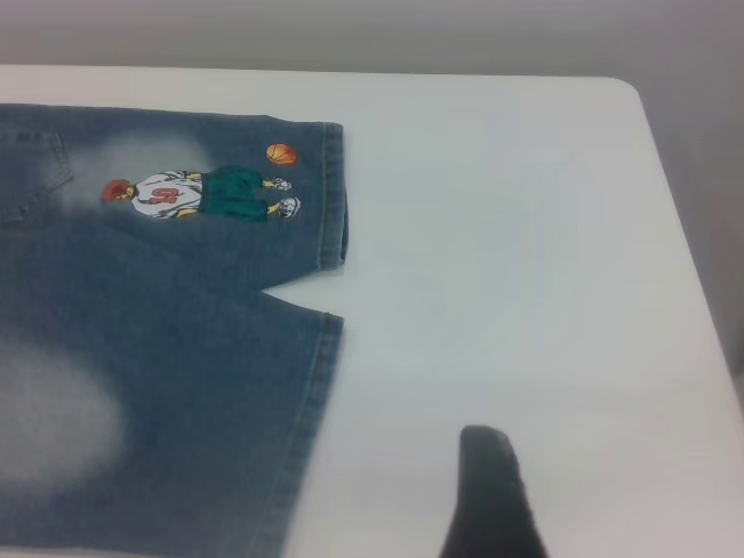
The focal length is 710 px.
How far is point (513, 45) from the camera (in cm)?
79.9
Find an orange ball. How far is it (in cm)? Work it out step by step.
Location: (280, 154)
Edge pixels: (266, 155), (295, 155)
Size in the image = 295 - 266 = 29 px
True size ≈ 2.7 cm
Distance from the camera = focal length * true size / size in the image = 710 * 2.7 / 29 = 66.1 cm
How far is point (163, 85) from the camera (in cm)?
72.8
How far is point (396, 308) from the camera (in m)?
0.550
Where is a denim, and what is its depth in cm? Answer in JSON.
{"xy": [164, 386], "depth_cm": 49.9}
